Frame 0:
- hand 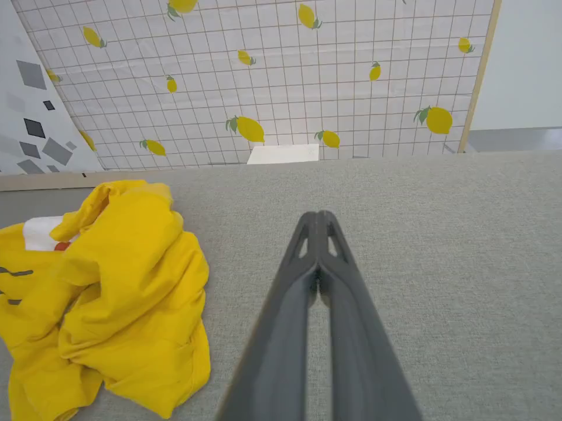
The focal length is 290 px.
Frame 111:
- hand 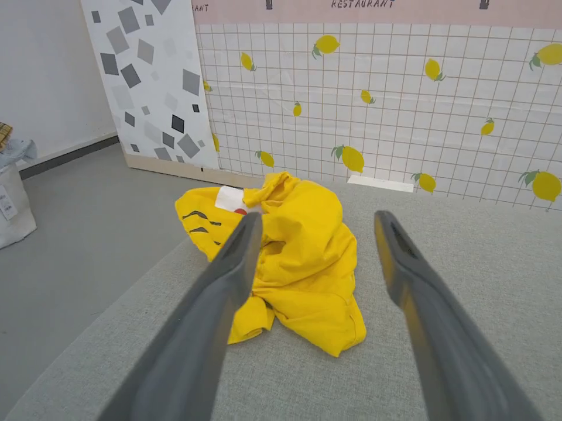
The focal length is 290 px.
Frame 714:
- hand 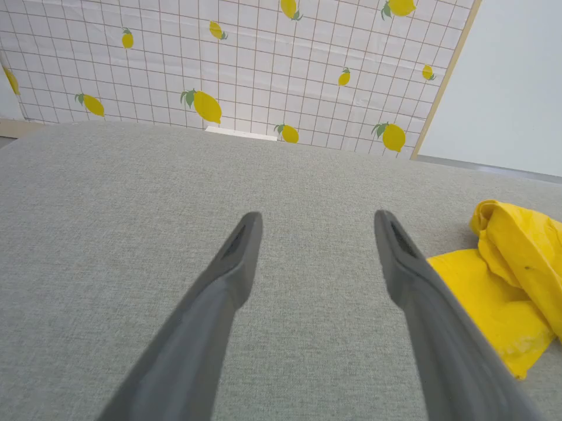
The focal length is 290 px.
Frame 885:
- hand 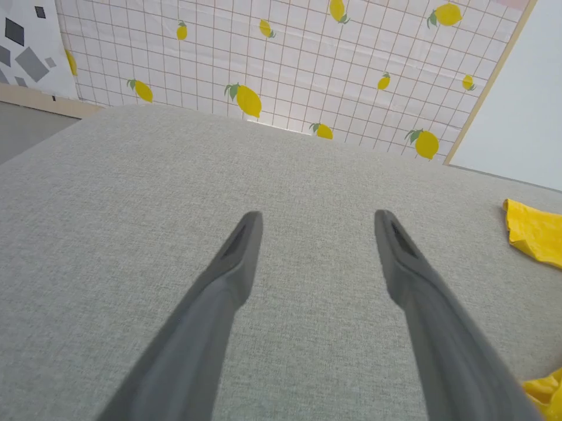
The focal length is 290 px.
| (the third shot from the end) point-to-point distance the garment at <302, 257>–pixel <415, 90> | 75.5 centimeters |
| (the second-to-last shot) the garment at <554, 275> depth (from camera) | 17.9 centimeters |
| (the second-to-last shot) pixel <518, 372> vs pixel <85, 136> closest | Pixel <518, 372> |
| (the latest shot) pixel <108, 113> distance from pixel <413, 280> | 44.9 centimeters |
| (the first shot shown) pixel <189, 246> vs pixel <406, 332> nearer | Pixel <406, 332> |
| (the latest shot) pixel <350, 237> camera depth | 25.6 centimeters |
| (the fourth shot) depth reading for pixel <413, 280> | 8.5 centimeters |
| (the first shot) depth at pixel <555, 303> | 20.1 centimeters |
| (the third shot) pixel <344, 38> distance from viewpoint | 72.8 centimeters |
